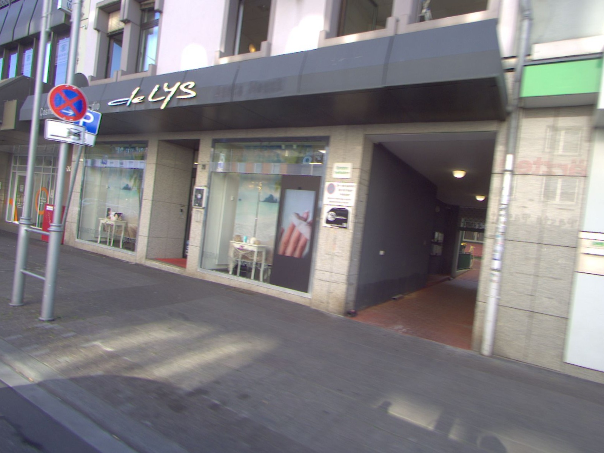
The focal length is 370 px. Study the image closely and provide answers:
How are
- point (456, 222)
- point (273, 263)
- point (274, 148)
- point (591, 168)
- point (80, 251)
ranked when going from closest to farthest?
point (591, 168) → point (273, 263) → point (274, 148) → point (80, 251) → point (456, 222)

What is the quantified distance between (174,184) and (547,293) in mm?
8364

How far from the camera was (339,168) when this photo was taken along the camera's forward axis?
21.0 feet

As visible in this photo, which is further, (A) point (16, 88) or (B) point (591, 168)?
(A) point (16, 88)

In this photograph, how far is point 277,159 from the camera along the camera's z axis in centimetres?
790

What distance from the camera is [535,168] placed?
16.0 ft

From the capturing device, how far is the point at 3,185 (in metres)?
17.1

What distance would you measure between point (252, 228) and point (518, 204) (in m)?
5.14

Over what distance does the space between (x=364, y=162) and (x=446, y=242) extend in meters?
10.6

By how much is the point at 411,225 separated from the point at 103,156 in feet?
36.5

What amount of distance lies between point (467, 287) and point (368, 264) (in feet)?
24.2

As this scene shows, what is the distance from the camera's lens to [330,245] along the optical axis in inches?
253

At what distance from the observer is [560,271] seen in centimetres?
465

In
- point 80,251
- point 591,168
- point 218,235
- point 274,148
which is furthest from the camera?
point 80,251

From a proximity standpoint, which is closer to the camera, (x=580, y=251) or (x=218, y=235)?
(x=580, y=251)

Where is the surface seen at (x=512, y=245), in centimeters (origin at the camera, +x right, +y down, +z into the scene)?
(285, 25, 495)

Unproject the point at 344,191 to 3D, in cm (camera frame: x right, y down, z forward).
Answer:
(72, -57, 630)

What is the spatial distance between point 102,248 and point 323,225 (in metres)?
6.90

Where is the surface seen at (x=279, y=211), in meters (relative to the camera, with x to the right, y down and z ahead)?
(-0.42, -0.26, 7.05)

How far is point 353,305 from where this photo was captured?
650cm

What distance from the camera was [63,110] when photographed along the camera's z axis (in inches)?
178

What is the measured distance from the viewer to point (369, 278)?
703cm

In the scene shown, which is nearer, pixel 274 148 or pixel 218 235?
pixel 274 148
